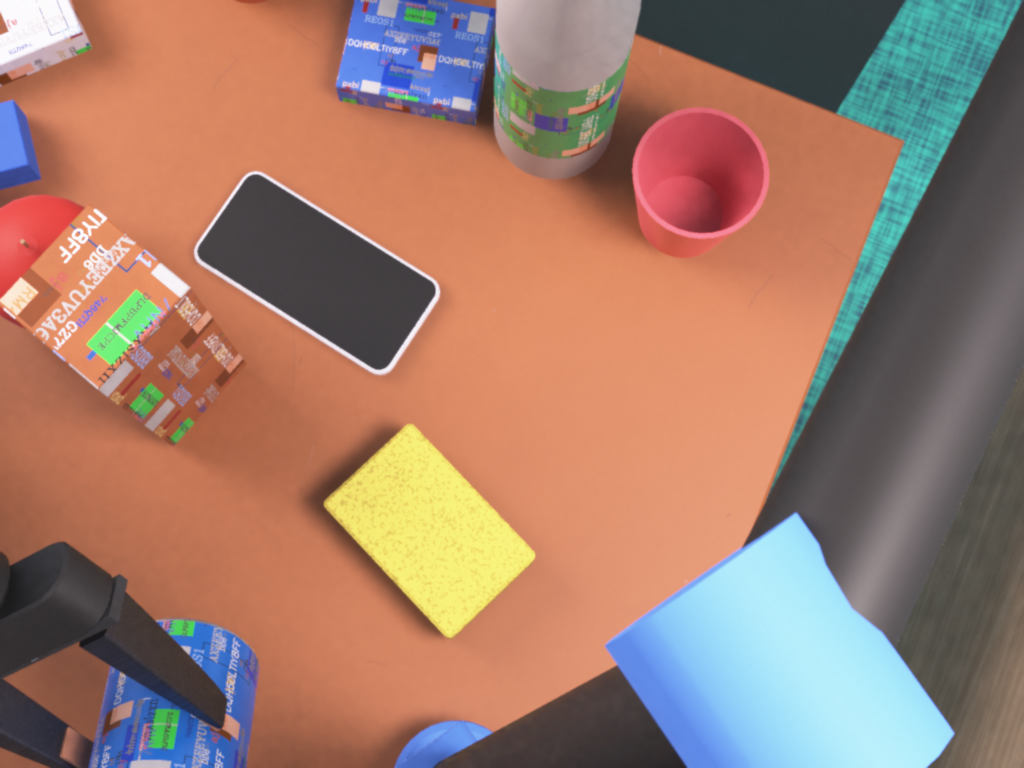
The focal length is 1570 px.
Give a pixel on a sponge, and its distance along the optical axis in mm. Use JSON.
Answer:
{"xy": [430, 531], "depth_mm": 920}

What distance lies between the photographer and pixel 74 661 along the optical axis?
0.935 m

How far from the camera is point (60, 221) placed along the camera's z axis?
2.999 ft

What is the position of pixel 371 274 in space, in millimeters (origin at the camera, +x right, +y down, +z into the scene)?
(-88, -68, 975)

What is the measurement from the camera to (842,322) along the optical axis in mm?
1888

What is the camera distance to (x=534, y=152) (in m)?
0.954

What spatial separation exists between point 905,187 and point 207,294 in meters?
1.173

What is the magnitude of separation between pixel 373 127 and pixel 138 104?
15.1 cm

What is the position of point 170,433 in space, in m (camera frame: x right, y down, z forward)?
(-0.204, 0.030, 0.934)

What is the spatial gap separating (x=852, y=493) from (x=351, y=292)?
0.636 m

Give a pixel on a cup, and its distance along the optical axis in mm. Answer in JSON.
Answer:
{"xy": [697, 180], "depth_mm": 995}

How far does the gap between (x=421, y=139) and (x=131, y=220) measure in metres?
0.190

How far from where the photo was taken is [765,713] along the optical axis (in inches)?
13.49

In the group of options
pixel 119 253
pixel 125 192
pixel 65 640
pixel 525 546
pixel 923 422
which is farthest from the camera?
pixel 125 192

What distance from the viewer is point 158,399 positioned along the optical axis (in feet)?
2.846

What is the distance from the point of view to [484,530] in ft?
3.020

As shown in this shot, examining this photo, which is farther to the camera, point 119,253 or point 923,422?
point 119,253

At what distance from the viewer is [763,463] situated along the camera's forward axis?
3.168ft

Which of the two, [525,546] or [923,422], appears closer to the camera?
[923,422]
